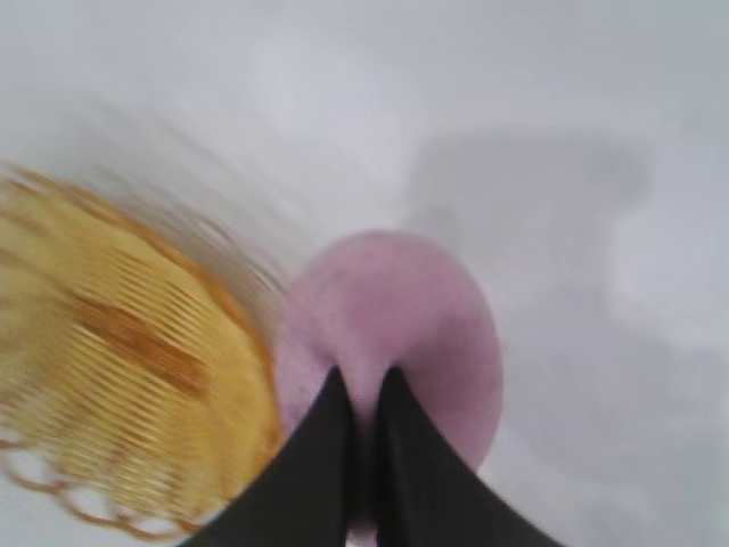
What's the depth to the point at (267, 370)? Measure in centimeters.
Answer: 28.1 cm
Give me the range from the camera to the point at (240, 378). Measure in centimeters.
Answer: 28.3 cm
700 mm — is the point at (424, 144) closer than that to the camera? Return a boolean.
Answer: true
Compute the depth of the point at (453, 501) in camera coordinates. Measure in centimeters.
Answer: 7.5 cm
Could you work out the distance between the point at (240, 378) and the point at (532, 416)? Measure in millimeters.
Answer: 139 mm
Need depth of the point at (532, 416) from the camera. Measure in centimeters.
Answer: 27.4 cm
